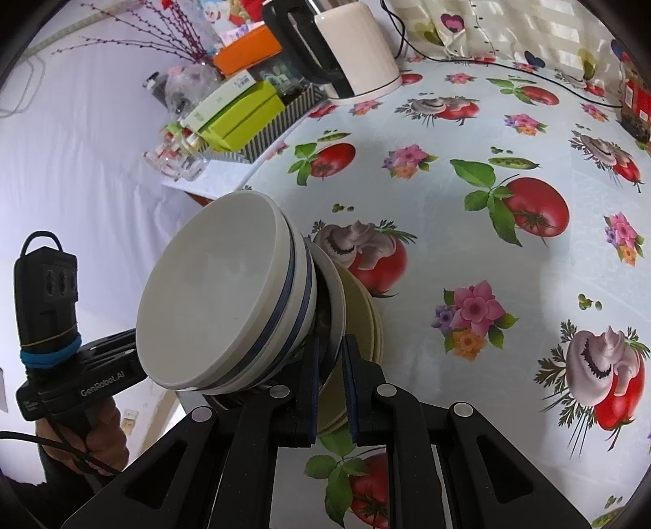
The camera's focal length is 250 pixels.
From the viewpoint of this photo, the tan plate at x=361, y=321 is 15.8 cm away.
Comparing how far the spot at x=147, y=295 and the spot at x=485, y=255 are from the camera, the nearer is the spot at x=147, y=295.
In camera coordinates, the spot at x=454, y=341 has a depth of 14.9 cm.
